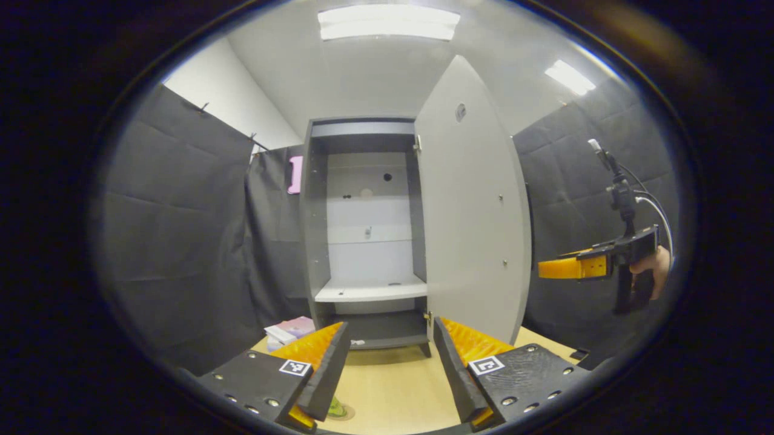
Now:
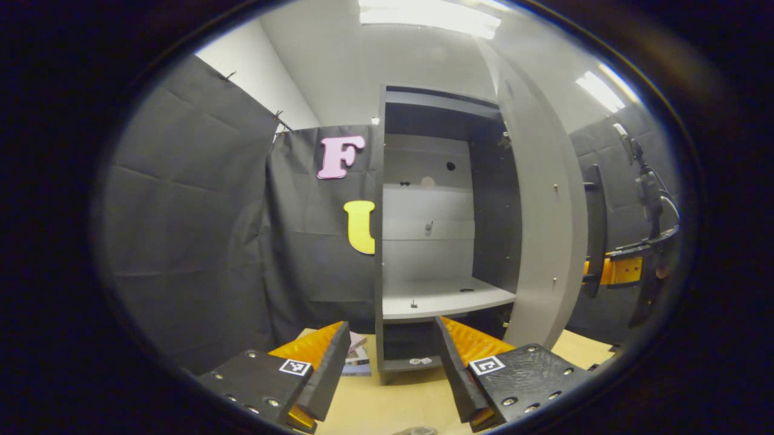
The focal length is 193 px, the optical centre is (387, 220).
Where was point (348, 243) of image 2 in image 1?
hidden
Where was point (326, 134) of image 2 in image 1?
[294, 153]
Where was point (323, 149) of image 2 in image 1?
[292, 167]
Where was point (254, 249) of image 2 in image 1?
[239, 256]
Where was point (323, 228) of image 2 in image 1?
[294, 236]
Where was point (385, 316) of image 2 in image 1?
[317, 299]
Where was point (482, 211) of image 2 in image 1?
[412, 215]
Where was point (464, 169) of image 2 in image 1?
[401, 179]
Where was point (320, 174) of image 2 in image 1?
[289, 190]
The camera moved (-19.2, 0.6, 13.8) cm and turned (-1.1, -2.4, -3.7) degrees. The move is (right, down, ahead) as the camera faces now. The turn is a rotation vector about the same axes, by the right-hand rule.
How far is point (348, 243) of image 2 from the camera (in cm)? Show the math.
In image 1: hidden, so can't triangulate
Depth by eye ≈ 89.1 cm
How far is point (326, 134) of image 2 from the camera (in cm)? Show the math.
In image 1: (294, 153)
Lens distortion: too large to triangulate
Depth by eye ≈ 106.6 cm
